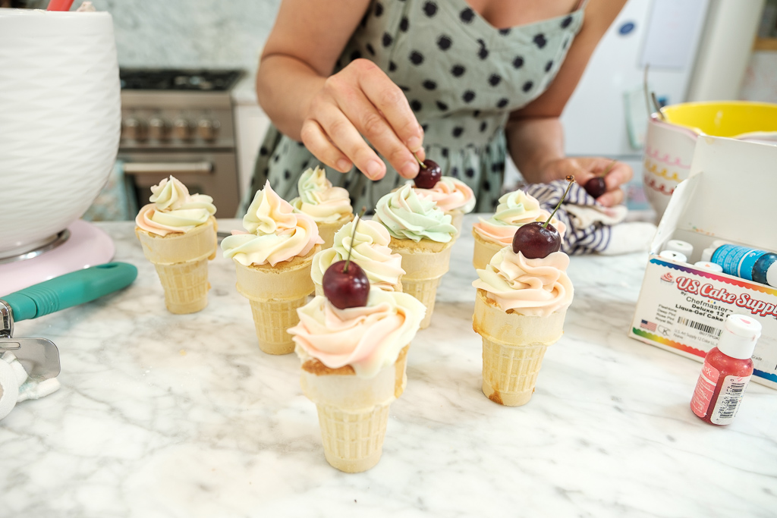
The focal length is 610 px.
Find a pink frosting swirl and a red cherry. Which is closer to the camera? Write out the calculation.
Pink frosting swirl: pixel (358, 331), depth ≈ 30.6 cm
Red cherry: pixel (536, 240), depth ≈ 36.5 cm
Compare the depths: 30.6 < 36.5
Closer to the camera: pink frosting swirl
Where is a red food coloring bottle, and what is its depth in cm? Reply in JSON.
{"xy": [726, 372], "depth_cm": 35.8}
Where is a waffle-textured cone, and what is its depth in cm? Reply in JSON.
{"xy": [353, 411], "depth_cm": 31.5}
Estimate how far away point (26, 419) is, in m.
0.356
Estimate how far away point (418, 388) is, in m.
0.399
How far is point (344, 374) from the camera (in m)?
0.304
